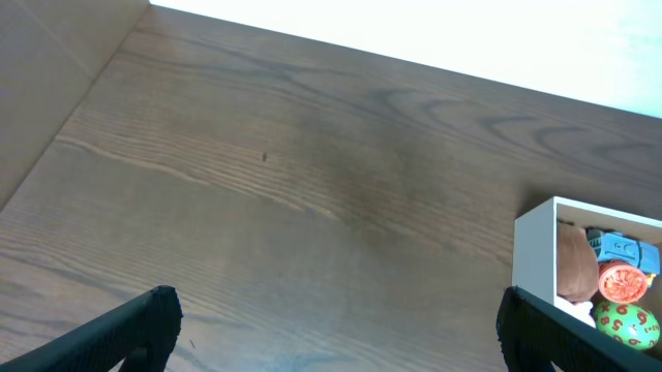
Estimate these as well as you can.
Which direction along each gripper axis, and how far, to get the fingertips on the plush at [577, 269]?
Right 0.307 metres, then down 0.204 metres, then forward 0.257 metres.
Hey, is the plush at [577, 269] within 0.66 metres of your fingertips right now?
Yes.
